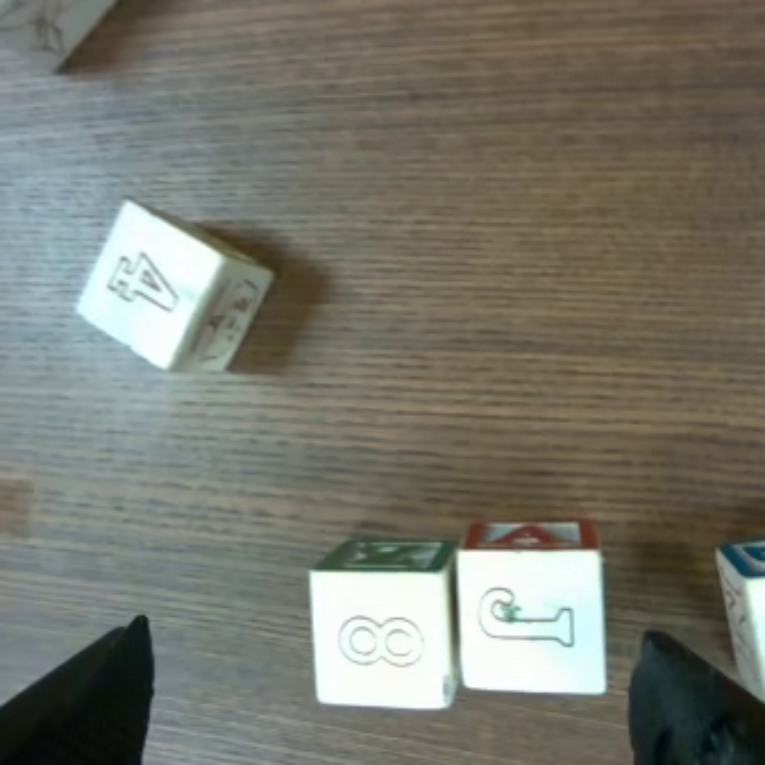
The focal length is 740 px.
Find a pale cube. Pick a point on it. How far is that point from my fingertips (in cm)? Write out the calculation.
Where the fingertips would meet: at (388, 665), depth ≈ 9.5 cm
Pale cube: at (384, 654), depth ≈ 15.5 cm
Ahead = object depth - fingertip depth = 15.5 - 9.5 = 6.0 cm
Right of the fingertips ≈ -0.1 cm
Down from the fingertips ≈ 2.0 cm
Straight-line distance = √(ahead² + right² + down²) = √(6.0² + (-0.1)² + 2.0²) = 6.3 cm
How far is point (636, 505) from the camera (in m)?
0.174
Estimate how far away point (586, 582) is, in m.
0.149
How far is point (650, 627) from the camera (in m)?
0.174
